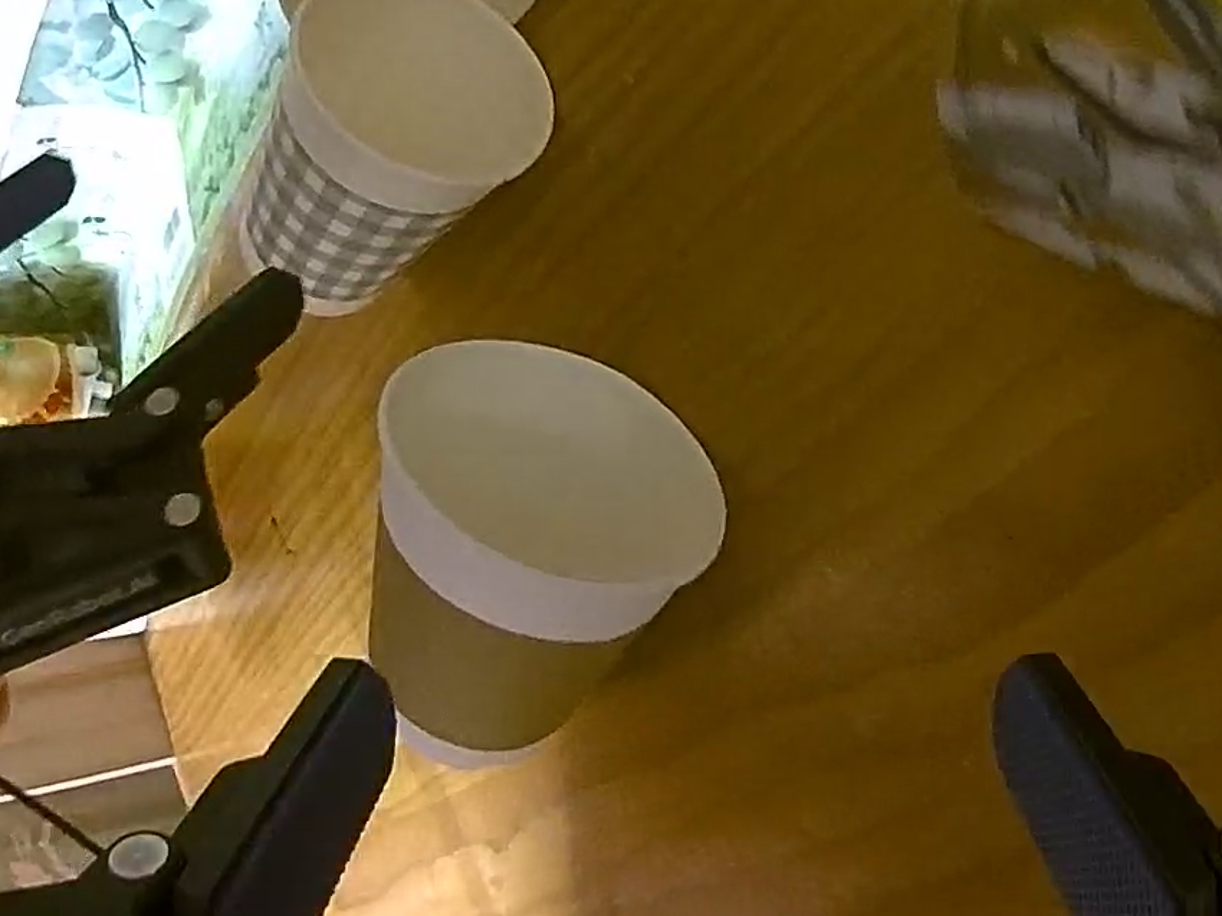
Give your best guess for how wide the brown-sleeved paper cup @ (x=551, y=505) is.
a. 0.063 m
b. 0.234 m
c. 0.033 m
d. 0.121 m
a
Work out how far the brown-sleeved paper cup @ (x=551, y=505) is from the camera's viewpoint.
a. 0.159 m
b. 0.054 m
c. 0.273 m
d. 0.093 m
a
